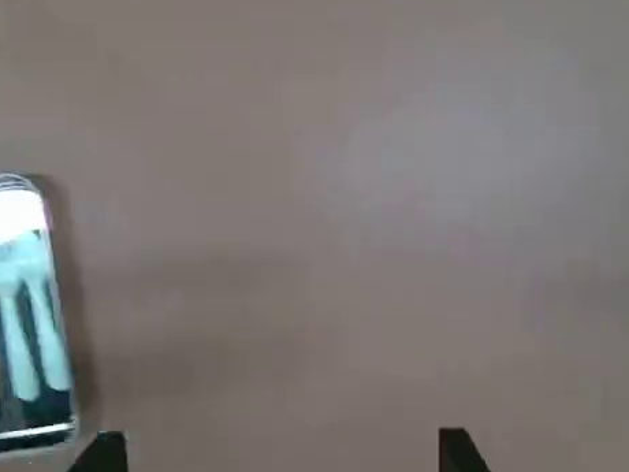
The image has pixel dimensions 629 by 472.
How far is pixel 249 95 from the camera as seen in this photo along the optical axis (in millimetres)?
512

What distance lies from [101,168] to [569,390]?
516mm

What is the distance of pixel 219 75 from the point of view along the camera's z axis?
0.51 metres

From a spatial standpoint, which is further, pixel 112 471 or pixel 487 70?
pixel 487 70

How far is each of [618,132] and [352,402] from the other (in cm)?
37.6

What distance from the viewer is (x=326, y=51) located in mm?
511

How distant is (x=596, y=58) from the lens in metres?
0.51

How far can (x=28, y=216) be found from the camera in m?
0.51

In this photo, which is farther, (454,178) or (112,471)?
(454,178)

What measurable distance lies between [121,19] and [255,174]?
0.636 ft

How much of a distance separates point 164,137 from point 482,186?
31.2 cm

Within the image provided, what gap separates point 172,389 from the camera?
52.6cm

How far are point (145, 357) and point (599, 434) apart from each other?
46.8 centimetres

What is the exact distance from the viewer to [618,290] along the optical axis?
52.6 cm

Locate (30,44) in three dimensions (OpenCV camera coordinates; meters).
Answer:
(-0.271, -0.183, 0.507)

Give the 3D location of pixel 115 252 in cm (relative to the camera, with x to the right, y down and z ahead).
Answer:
(-19.5, 1.6, 51.8)

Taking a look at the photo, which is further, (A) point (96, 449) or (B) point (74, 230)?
(B) point (74, 230)

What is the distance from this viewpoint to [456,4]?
0.51m

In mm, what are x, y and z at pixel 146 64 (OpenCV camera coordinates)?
(-160, -164, 509)

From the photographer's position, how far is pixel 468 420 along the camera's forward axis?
0.53 meters
